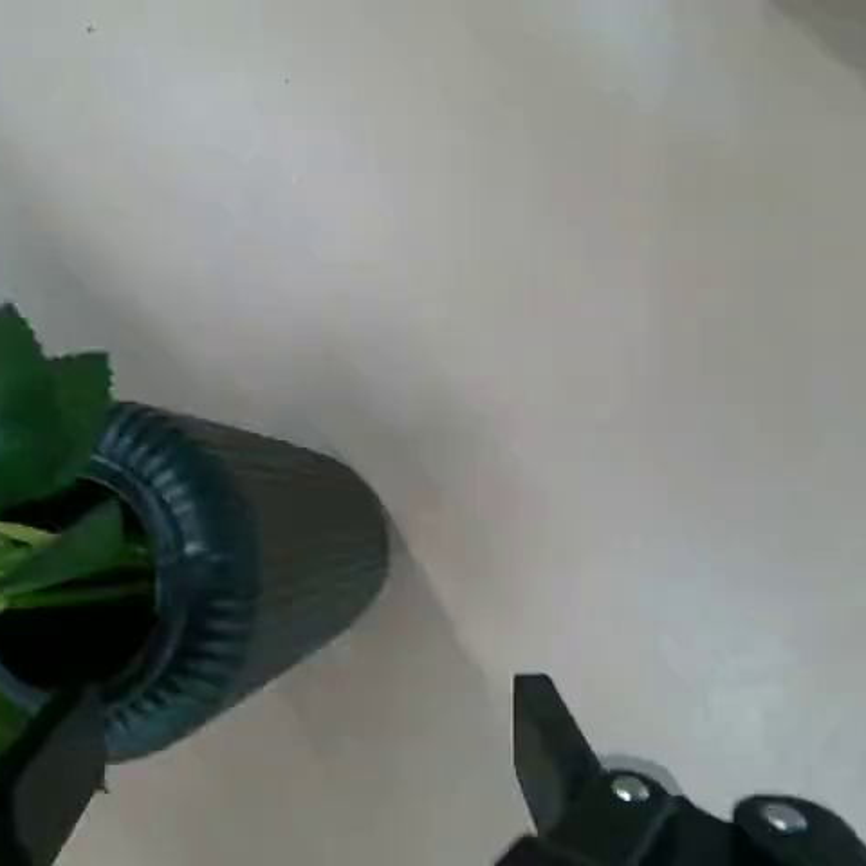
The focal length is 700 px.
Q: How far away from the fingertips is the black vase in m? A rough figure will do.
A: 0.06
